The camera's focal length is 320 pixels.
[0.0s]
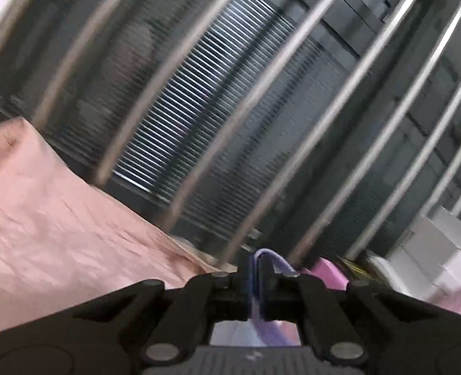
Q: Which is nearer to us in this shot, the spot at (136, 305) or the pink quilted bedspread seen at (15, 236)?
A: The spot at (136, 305).
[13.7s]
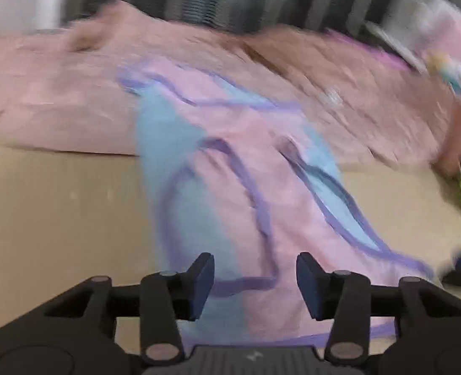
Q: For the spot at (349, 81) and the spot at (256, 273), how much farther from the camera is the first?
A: 16.8 in.
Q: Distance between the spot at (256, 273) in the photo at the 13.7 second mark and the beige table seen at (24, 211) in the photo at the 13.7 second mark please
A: 7.7 in.
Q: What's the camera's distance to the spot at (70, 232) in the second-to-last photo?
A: 13.5 in.
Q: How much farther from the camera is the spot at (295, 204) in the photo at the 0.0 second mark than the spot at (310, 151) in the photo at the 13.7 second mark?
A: 9.9 in.
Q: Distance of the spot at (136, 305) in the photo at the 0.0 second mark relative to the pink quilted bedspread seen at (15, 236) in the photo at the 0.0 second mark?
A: 11.0 in.
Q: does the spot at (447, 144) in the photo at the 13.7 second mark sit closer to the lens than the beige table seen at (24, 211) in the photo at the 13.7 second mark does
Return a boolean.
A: False
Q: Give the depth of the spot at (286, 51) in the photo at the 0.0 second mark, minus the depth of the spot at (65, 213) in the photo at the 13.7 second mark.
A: 11.6 in.
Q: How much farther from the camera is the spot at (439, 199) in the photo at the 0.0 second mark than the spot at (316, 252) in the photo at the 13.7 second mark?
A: 15.3 in.
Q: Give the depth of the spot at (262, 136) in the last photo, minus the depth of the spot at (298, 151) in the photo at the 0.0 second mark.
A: -4.3 in.
